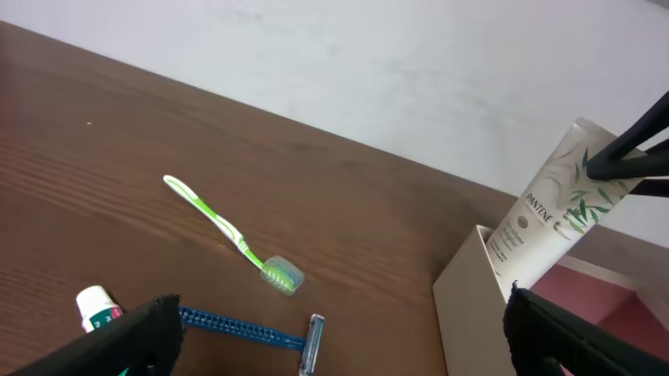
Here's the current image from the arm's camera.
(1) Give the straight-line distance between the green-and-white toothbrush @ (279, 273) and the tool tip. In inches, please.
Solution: Close to 8.2 in.
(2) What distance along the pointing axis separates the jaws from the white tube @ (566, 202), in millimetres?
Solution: 140 mm along the approach axis.
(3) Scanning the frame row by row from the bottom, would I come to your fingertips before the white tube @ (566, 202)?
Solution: Yes.
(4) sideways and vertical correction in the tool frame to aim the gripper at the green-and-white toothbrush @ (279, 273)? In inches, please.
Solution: Move 2.0 in left and 4.8 in down.
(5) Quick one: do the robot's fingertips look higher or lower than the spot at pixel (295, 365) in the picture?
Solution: In the picture, the robot's fingertips appear higher than the spot at pixel (295, 365).
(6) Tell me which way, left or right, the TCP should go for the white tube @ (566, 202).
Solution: Going by the photo, right.
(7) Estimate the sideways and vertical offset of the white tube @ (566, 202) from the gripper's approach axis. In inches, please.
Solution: The gripper should go 6.4 in right and 1.6 in down.
